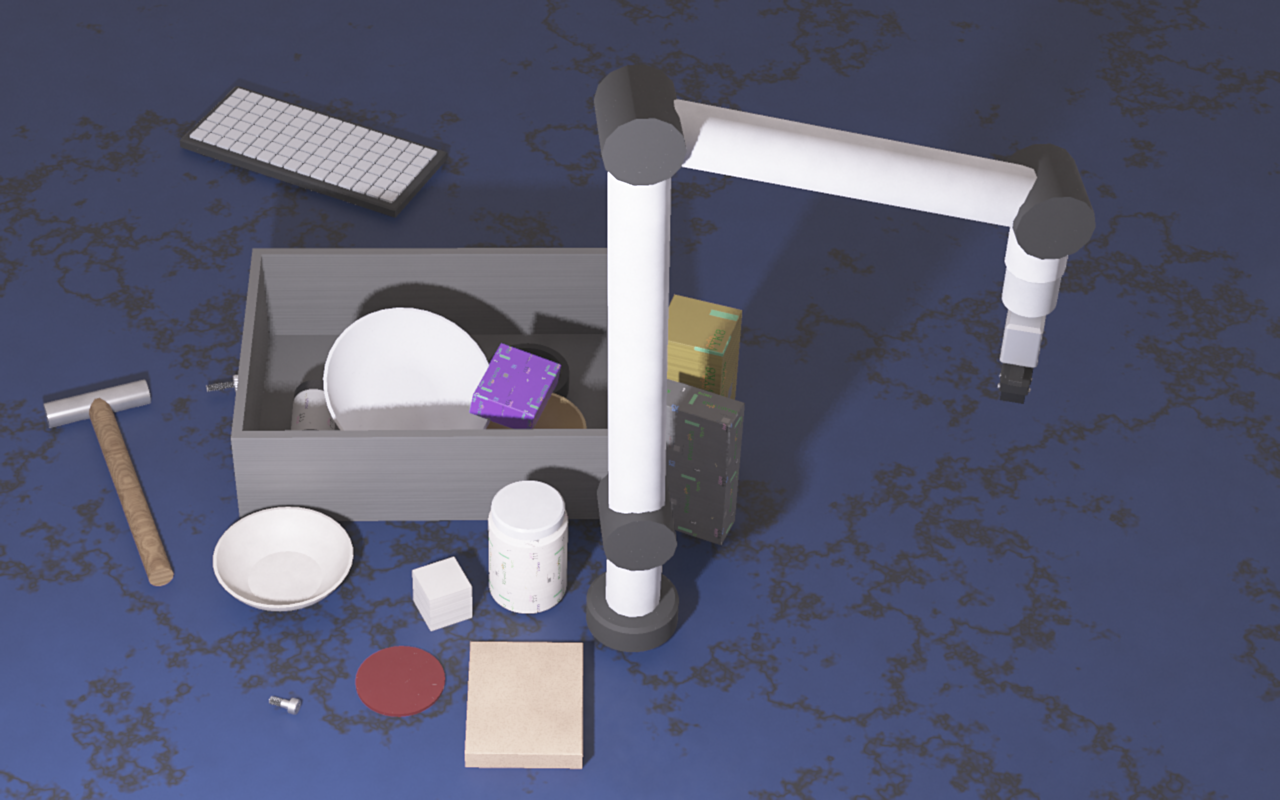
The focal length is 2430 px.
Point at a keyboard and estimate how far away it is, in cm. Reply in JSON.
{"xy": [314, 151], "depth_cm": 296.5}
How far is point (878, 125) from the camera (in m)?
3.068
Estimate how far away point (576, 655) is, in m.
2.374
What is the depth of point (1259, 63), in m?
3.197
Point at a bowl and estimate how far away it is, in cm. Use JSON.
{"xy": [283, 558], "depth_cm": 248.0}
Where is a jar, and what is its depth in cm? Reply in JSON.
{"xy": [528, 547], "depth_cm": 236.9}
